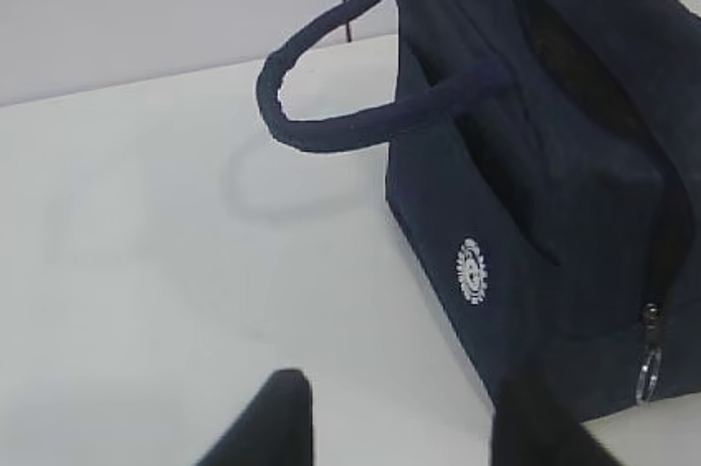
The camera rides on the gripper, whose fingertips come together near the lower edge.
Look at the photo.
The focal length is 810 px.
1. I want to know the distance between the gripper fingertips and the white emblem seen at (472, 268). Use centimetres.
31.1
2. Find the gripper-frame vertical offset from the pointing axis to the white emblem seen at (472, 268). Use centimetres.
down 10.5
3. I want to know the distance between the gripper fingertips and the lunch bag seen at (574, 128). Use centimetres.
24.5
